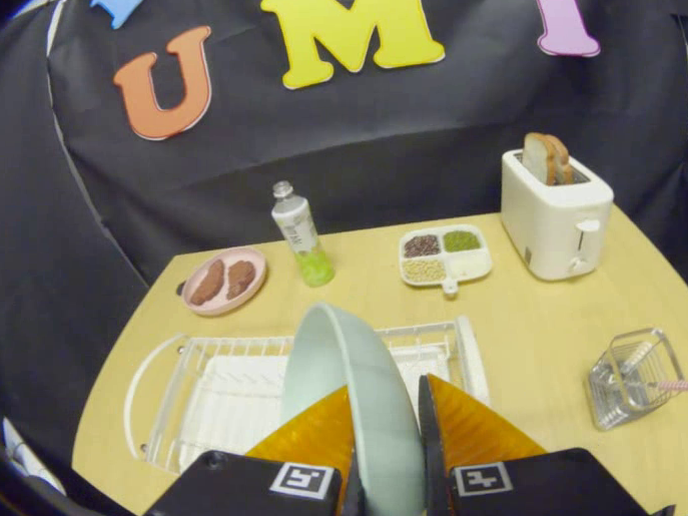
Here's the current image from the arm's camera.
Q: Is the small bottle at (x=301, y=235) located more distant from the camera compared to the wooden table at (x=540, y=326)? True or false?
A: True.
Q: What's the range from the camera to the dish rack at (x=209, y=386)? Answer in cm.
A: 43.0
Q: Could you check which is nearer to the camera, the pink dish at (x=224, y=281) or the white toaster at (x=555, y=220)?
A: white toaster
Q: Does point (x=372, y=297) lie beyond 30 cm of the camera? True or false?
A: True.
